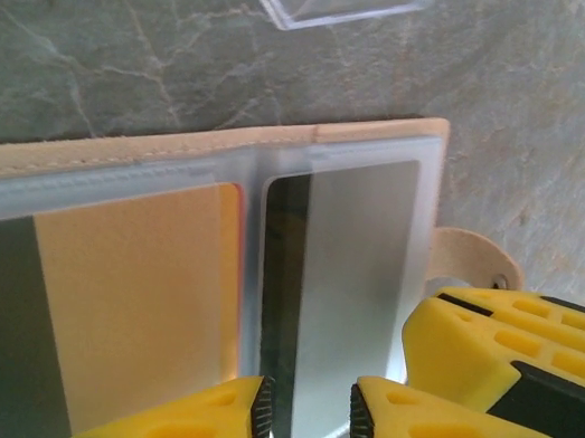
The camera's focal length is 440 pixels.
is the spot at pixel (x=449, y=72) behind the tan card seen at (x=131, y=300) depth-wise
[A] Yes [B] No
[A]

